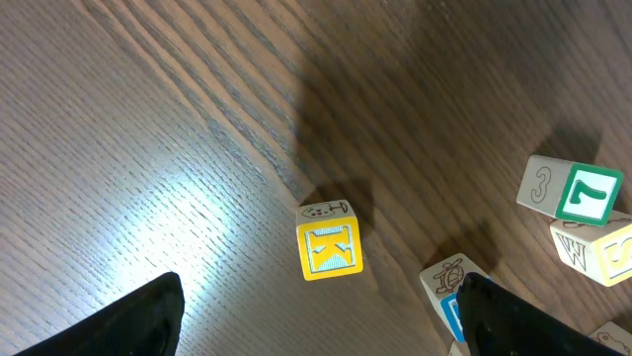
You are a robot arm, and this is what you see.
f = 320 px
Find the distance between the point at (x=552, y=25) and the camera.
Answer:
I'd estimate 0.171 m.
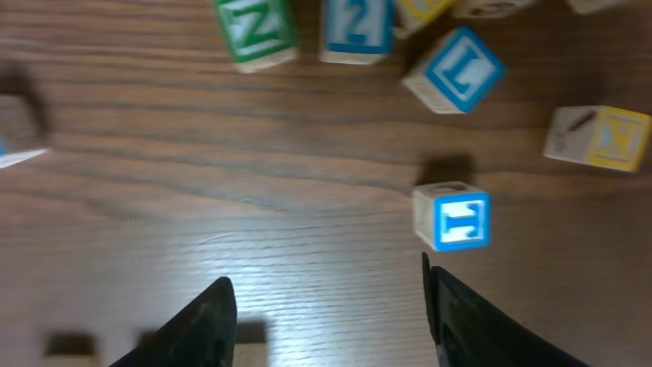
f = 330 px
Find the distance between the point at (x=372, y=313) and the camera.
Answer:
I'd estimate 0.211 m.
